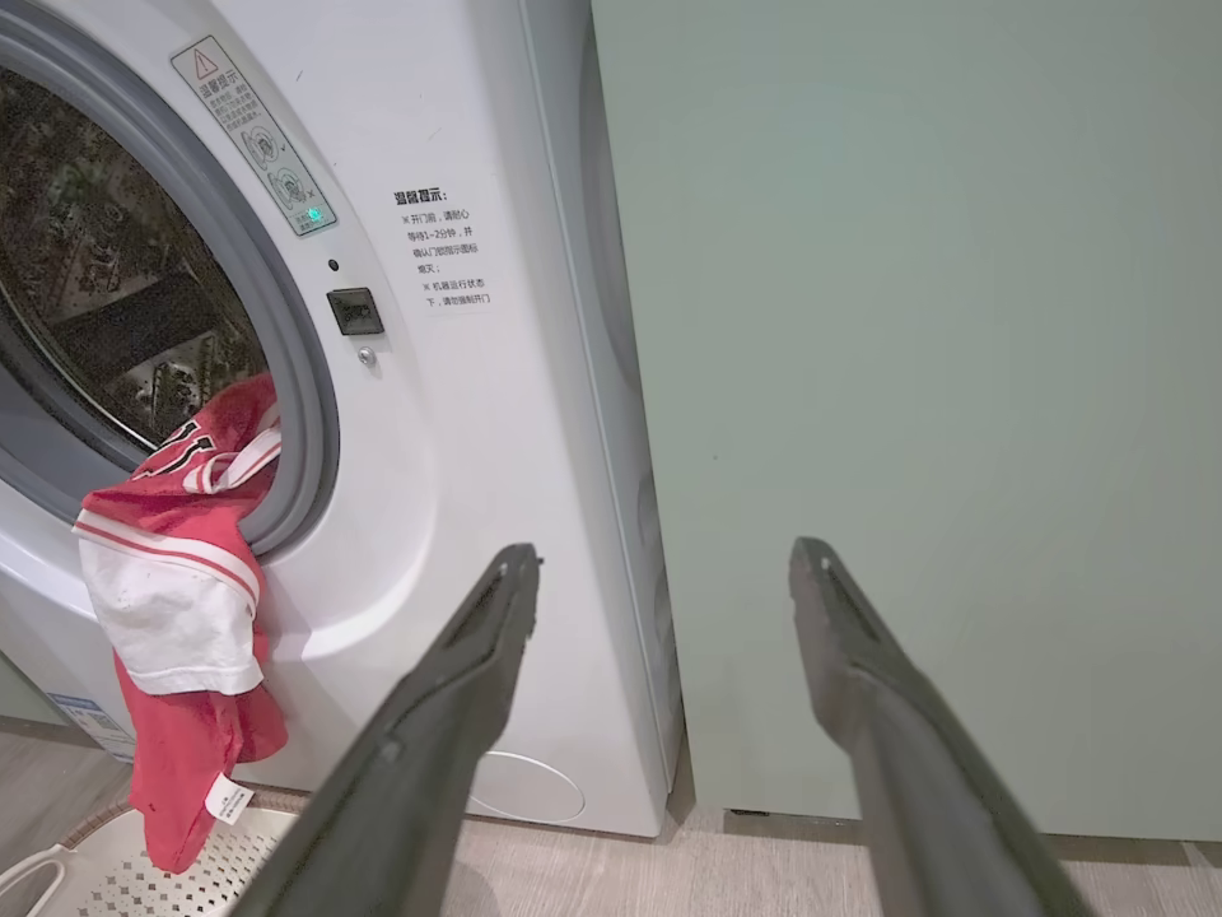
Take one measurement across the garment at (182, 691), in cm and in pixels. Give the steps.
True size ≈ 32.3 cm
Endpoints: (176, 432), (187, 867)
Size in the image = sqrt((187 - 176)^2 + (867 - 432)^2) = 435 px
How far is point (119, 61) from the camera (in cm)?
24.9
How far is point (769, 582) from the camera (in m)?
0.34
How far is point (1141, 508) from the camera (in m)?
0.28
